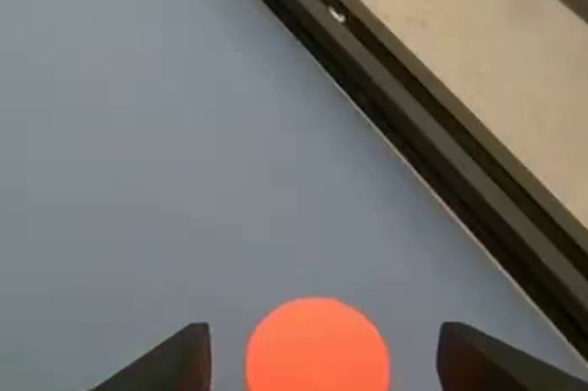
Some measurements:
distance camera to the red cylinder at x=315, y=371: 10 centimetres
